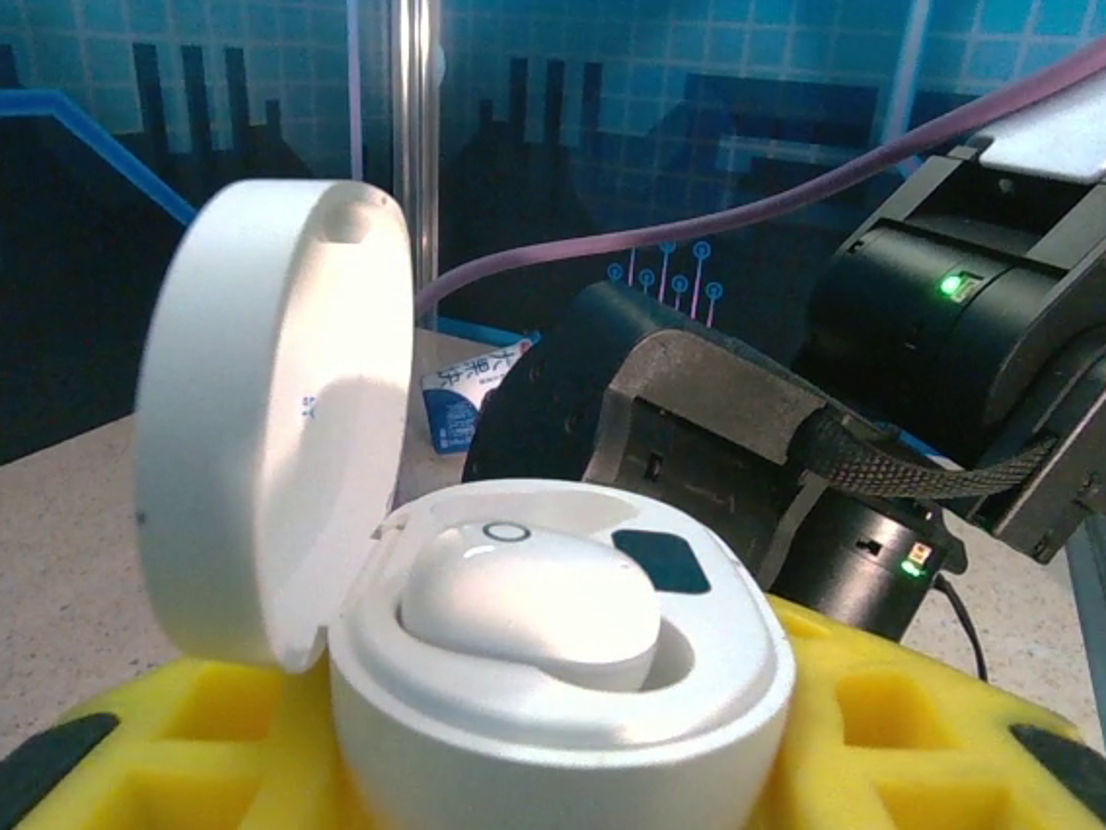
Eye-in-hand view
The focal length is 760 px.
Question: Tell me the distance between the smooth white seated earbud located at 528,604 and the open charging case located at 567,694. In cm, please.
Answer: 0.8 cm.

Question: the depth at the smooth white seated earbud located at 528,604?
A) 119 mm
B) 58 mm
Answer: B) 58 mm

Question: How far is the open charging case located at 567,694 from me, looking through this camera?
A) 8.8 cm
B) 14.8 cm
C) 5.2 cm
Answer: C) 5.2 cm

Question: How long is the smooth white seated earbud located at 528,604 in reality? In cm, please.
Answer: 2.1 cm.

